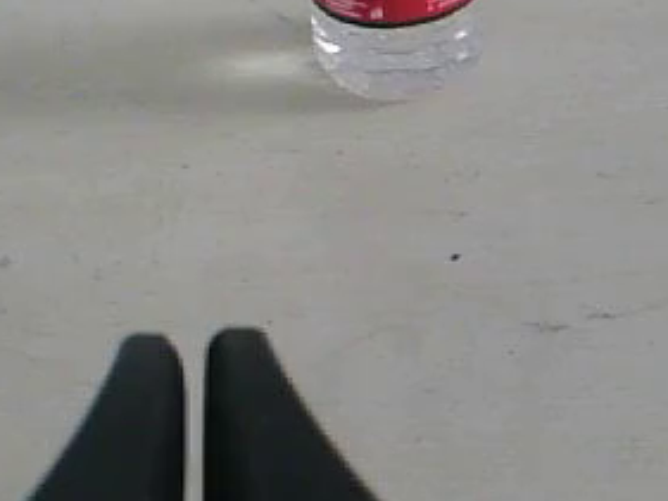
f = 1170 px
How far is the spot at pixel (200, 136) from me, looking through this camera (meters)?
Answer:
0.432 meters.
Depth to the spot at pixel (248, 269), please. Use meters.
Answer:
0.381 meters.
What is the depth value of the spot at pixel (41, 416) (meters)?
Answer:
0.344 meters.
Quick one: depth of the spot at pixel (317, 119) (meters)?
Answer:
0.433 meters.
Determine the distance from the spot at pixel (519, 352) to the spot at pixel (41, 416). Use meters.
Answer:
0.138 meters.
